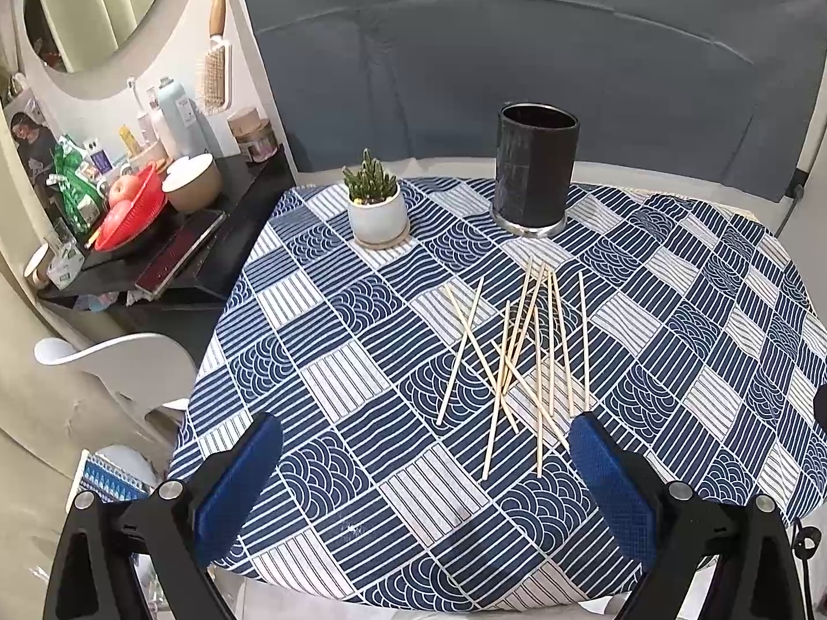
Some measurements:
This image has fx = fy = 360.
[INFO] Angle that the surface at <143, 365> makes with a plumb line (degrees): 10
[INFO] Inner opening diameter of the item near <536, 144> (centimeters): 9.5
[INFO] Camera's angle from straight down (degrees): 38
